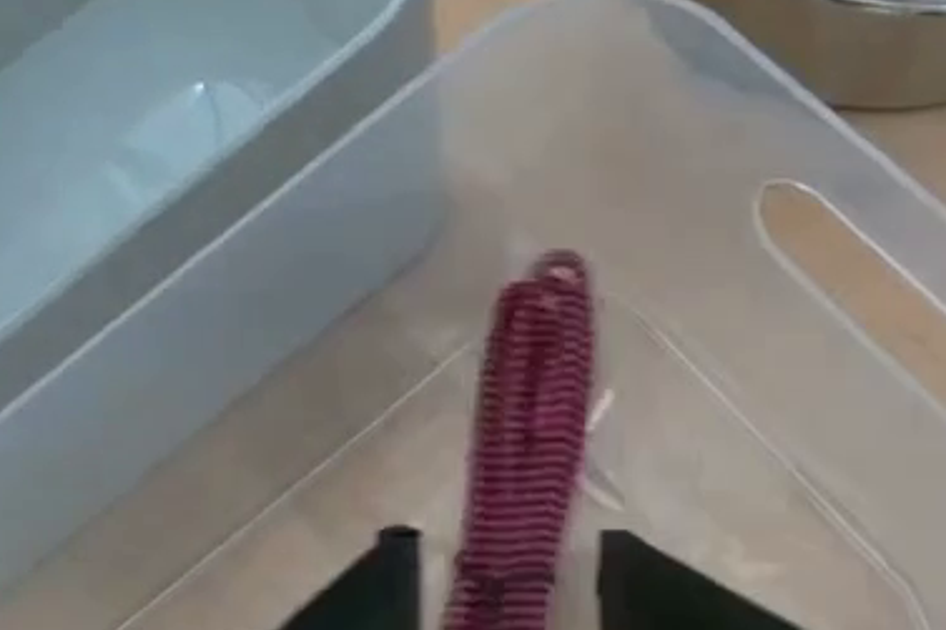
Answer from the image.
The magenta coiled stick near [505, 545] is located 4.1 cm from the end effector's fingertips.
